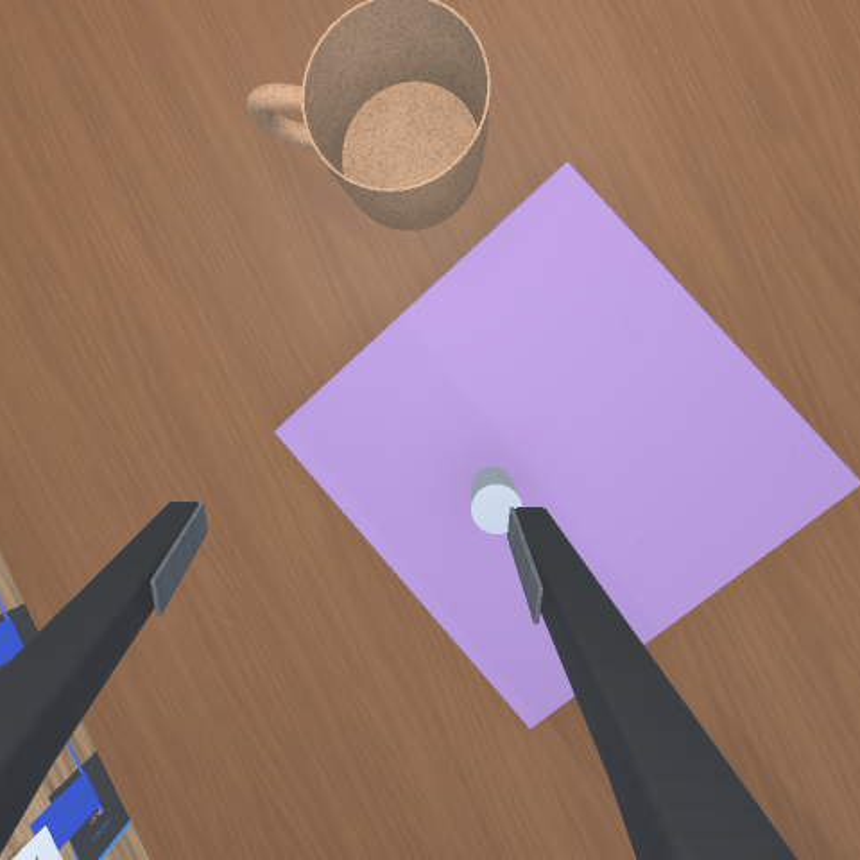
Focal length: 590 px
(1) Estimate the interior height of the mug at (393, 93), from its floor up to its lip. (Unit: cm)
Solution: 6.0 centimeters
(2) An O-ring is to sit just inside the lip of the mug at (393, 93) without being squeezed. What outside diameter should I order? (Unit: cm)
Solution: 7.2 centimeters
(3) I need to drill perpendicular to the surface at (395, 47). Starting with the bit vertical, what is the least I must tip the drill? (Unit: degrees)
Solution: 88°
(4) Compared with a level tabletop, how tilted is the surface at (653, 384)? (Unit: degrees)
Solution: 0°
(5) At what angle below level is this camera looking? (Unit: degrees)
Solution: 84°
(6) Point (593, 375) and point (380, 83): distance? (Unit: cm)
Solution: 17.2 centimeters
